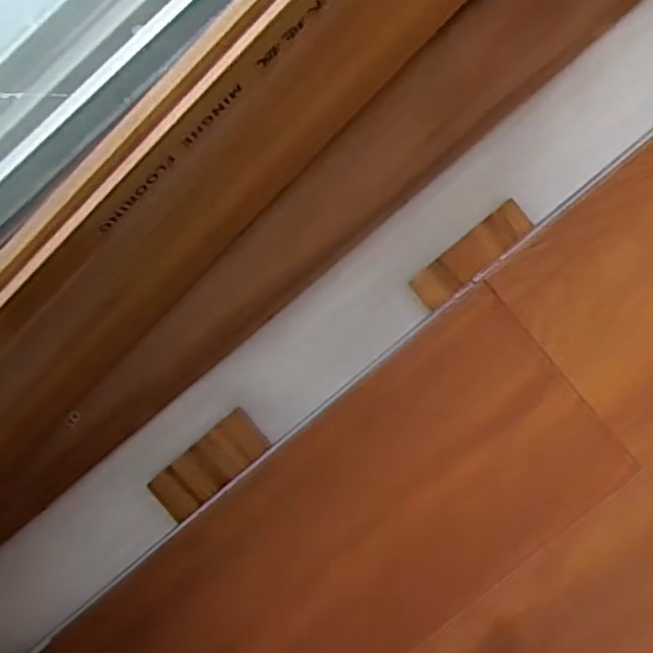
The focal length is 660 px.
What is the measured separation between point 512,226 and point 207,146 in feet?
0.679

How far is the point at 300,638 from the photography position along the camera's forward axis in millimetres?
434

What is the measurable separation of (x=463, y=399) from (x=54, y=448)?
0.265 metres

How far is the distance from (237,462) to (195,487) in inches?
1.35

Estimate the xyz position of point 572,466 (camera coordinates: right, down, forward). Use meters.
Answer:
(0.150, 0.085, 0.404)

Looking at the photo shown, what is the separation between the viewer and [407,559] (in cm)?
41.6

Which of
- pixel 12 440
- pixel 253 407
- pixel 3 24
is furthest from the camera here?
pixel 3 24

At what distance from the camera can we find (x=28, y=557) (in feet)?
1.498

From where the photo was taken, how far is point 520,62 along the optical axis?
0.402 meters

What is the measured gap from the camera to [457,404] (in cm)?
40.2

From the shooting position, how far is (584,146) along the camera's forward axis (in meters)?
0.408

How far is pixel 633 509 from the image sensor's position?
0.405m

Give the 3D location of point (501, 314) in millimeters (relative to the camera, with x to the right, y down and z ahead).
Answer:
(106, -7, 403)

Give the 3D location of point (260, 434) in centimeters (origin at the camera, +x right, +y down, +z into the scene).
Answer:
(-4.4, 7.1, 43.9)

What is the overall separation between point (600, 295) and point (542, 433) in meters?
0.090

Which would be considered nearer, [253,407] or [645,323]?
[645,323]

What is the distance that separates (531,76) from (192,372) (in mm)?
283

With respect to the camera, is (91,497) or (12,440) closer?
(12,440)

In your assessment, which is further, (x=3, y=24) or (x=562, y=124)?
(x=3, y=24)

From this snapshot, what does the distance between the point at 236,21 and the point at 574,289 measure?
0.819 feet

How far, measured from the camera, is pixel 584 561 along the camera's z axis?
16.10 inches

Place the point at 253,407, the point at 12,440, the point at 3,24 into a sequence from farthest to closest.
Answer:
1. the point at 3,24
2. the point at 253,407
3. the point at 12,440

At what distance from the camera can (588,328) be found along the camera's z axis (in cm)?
40.1
